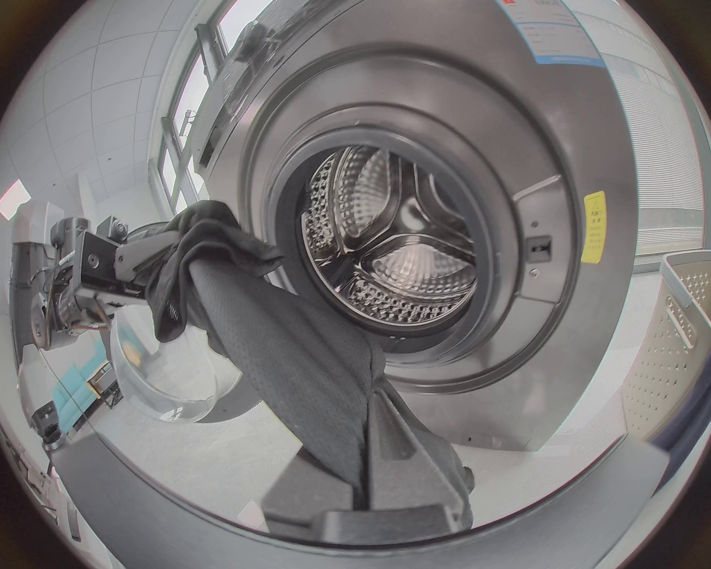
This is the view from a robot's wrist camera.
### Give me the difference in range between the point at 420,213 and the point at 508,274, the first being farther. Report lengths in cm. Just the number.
28.2

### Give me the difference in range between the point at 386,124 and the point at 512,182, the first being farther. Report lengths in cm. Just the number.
2.2

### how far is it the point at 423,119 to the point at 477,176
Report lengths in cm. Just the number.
6.3

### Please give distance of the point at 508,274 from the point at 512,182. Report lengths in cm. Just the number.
7.8

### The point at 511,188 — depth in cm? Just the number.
11.1

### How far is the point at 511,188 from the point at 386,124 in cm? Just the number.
11.2

